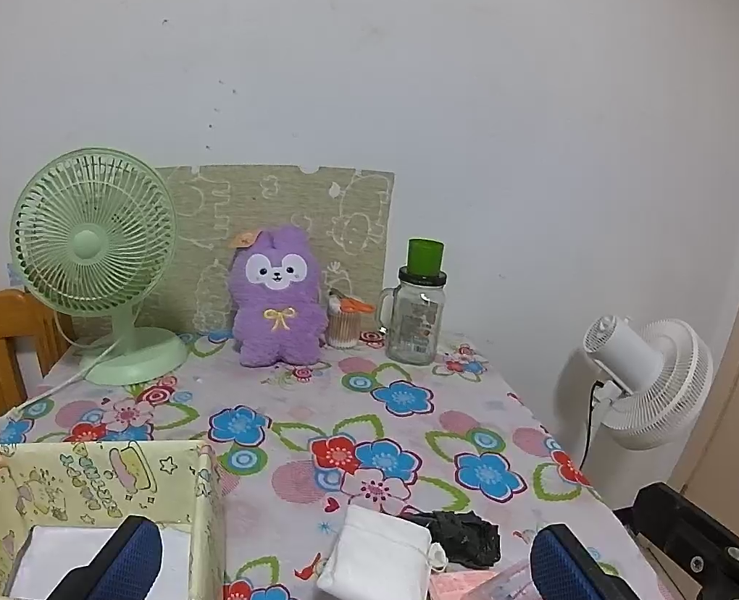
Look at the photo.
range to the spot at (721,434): 976 mm.
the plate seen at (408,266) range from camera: Not in the image.
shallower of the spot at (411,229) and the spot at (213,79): The spot at (213,79).
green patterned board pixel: (339,213)
